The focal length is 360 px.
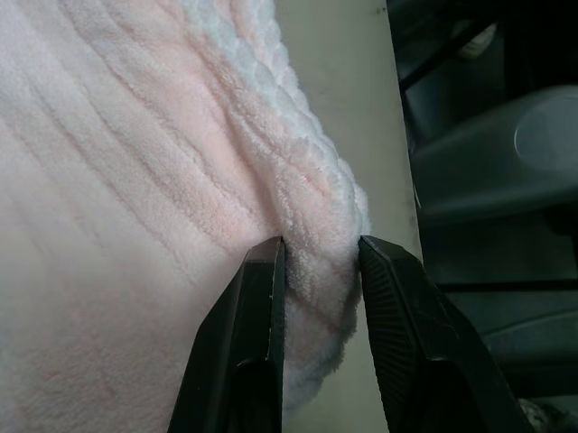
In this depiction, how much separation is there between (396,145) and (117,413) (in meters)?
0.109

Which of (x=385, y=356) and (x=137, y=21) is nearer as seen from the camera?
(x=385, y=356)

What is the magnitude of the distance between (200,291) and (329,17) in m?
0.107

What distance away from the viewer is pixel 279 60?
121 millimetres

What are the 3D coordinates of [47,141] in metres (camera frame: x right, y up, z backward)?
(-0.070, 0.022, -0.102)

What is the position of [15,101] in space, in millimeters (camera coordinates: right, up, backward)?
(-76, 32, -97)

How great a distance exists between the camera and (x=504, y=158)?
0.290m

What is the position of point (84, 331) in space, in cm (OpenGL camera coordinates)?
(-5.2, -2.9, -8.9)

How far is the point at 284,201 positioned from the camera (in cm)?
9.6

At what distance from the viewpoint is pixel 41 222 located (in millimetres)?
96

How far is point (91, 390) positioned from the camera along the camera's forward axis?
0.277 ft

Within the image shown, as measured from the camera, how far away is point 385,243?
0.090 m

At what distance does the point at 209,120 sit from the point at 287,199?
0.109 feet

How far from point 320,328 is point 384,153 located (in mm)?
59

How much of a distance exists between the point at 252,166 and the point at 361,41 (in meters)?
0.071

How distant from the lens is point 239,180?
102 mm

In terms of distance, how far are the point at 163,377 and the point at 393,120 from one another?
0.106 meters

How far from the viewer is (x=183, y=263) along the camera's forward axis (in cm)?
9.7

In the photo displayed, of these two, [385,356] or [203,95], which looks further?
[203,95]

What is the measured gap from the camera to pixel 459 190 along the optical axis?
325mm
